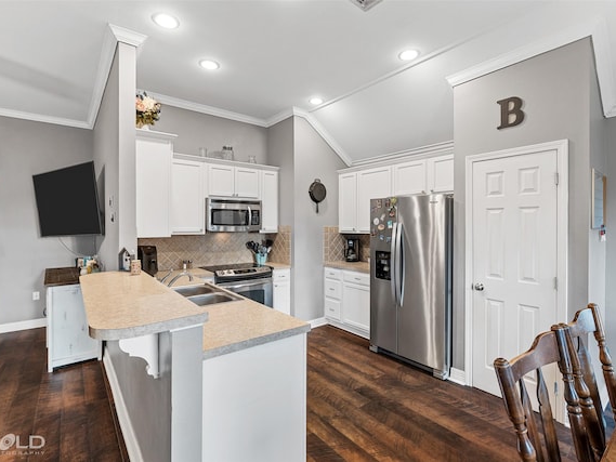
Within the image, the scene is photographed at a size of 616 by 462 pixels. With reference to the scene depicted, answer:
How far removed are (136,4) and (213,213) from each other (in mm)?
2237

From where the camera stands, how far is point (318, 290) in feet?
15.2

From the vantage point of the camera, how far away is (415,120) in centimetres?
377

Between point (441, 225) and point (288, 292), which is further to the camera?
point (288, 292)

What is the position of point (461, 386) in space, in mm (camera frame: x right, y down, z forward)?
(1368, 1384, 2865)

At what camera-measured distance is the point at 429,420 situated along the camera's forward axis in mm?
2379

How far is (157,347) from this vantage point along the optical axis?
1359mm

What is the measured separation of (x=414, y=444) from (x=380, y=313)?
1556mm

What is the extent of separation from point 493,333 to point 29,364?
445 cm

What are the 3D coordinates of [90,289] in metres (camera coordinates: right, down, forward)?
(-1.13, 0.30, 1.73)

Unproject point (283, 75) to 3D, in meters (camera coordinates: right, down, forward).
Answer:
(-0.25, -1.61, 3.40)

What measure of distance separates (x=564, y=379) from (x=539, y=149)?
1.94 meters

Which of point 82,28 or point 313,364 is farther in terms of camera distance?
point 313,364

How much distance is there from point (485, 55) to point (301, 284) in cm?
321

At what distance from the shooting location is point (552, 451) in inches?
38.1

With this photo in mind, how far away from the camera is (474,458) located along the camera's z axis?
6.49 feet

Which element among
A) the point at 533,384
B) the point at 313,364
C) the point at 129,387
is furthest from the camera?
the point at 313,364

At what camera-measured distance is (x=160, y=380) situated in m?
1.38

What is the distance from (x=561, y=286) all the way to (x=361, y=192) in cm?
263

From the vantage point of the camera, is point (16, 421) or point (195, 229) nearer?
point (16, 421)

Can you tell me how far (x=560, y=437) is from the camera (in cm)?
217

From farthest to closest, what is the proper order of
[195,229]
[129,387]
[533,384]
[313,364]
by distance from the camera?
[195,229] → [313,364] → [533,384] → [129,387]

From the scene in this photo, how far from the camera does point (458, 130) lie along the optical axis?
115 inches
